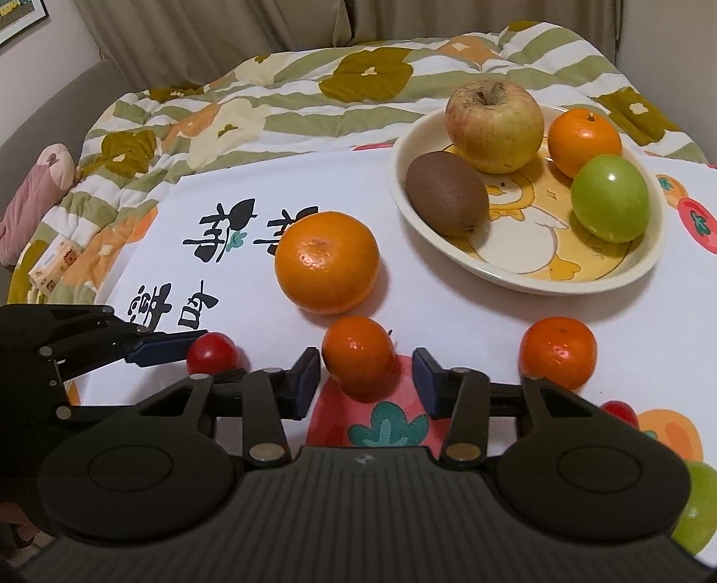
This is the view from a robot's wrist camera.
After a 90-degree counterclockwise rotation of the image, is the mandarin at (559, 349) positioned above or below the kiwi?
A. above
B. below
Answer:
A
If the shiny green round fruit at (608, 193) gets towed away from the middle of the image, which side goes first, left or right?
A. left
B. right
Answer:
B
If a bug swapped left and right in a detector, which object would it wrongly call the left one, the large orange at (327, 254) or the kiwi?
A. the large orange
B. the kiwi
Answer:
B
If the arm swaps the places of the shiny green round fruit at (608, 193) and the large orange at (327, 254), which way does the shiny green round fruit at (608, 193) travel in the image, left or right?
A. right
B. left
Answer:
B
